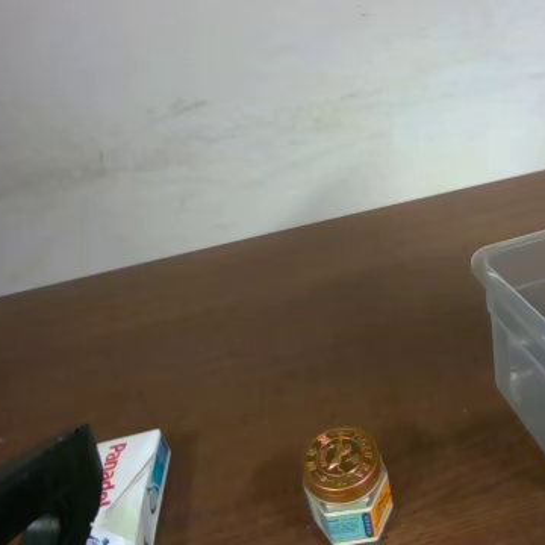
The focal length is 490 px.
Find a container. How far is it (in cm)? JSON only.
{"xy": [345, 471], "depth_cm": 23.7}
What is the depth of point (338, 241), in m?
0.57
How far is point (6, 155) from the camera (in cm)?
53.6
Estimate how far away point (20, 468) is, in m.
0.07
